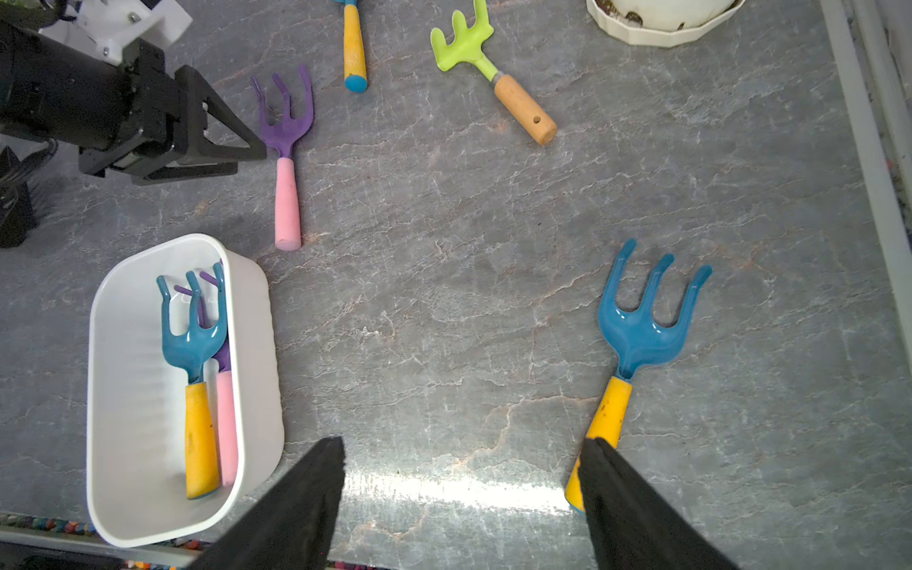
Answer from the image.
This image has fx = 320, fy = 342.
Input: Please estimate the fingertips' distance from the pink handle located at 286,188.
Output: Something like 14.2in.
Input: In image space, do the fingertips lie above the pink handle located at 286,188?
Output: No.
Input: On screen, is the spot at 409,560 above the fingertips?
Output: No.
